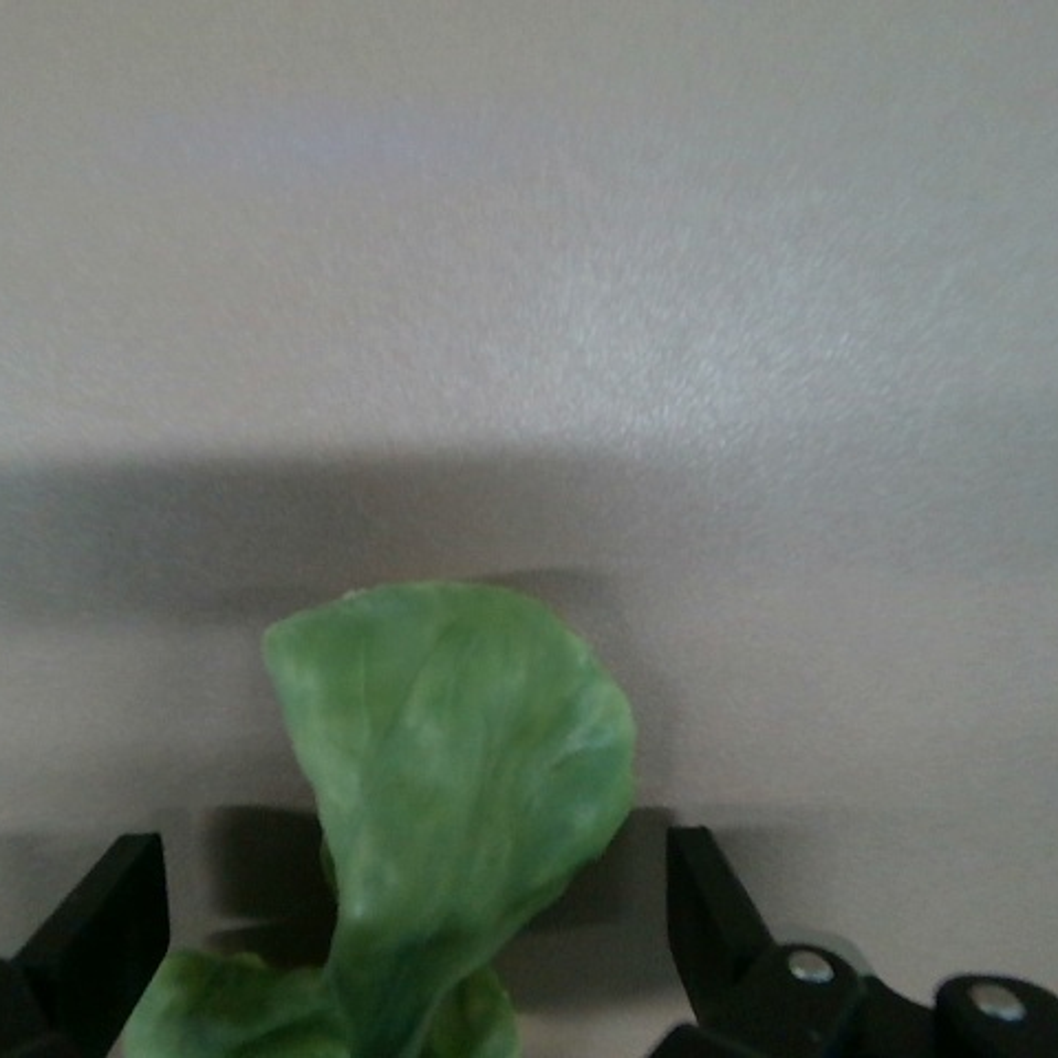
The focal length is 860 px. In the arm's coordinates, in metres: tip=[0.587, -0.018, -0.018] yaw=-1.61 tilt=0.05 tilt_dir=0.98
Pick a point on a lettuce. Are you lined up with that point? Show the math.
Lettuce: at (461, 732)
Where the gripper would land: (418, 842)
Error right in the image ≈ 0.010 m
Error up in the image ≈ 0.033 m
Image right, in the arm's axes = (cos(yaw), sin(yaw)) = (cos(-1.61), sin(-1.61)) = (-0.039, -0.999)
Image up, in the arm's axes = (-sin(yaw), cos(yaw)) = (0.999, -0.039)
Move = error right × image right + error up × image up = 0.010 × (-0.039, -0.999) + 0.033 × (0.999, -0.039) = (0.033, -0.011) m
Target = tip + move = (0.587, -0.018) + (0.033, -0.011) = (0.620, -0.029) m
Distance to move = √(0.033² + (-0.011)²) = 0.035 m
Lined up (within 0.02 m)? 0.035 ≥ 0.02, so no
